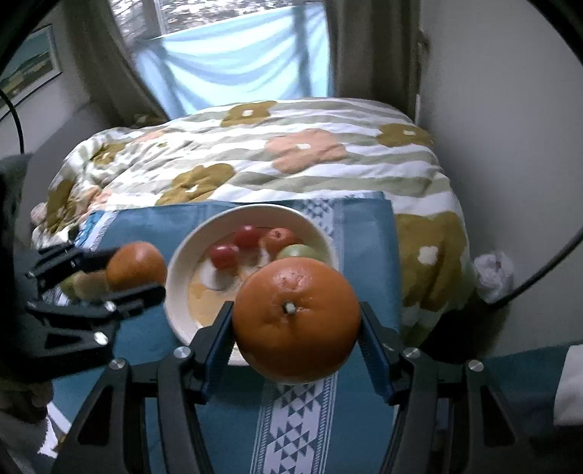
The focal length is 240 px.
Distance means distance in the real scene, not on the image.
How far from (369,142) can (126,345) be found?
88.7cm

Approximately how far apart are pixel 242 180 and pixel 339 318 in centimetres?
68.0

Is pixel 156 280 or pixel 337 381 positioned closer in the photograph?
pixel 156 280

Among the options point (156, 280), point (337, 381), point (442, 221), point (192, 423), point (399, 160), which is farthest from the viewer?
point (399, 160)

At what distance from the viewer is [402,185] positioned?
1.972 ft

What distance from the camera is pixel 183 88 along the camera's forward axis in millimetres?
1269

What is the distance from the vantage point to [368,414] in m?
0.165

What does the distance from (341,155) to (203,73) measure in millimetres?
1206

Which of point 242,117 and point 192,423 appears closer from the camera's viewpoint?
point 192,423

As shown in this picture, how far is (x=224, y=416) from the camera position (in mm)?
178

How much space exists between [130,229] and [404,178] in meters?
0.699

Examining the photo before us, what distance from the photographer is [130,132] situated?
117.3cm

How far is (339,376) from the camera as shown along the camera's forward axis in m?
0.195

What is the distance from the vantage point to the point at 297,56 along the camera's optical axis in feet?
3.666

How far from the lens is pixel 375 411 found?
0.539ft

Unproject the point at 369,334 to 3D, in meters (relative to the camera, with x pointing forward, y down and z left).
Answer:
(0.086, 0.040, -0.032)

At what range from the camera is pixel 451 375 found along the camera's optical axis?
60 millimetres

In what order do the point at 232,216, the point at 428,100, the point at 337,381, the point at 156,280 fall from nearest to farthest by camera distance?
the point at 156,280 < the point at 337,381 < the point at 232,216 < the point at 428,100

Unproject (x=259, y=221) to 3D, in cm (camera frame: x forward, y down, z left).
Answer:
(31.0, -2.1, 4.3)

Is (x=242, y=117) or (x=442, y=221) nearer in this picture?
(x=442, y=221)

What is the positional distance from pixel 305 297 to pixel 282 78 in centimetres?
155.0

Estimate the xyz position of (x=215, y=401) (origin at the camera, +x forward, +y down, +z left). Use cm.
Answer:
(18.8, 16.8, 7.9)

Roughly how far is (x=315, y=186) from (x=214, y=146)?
1.643 ft
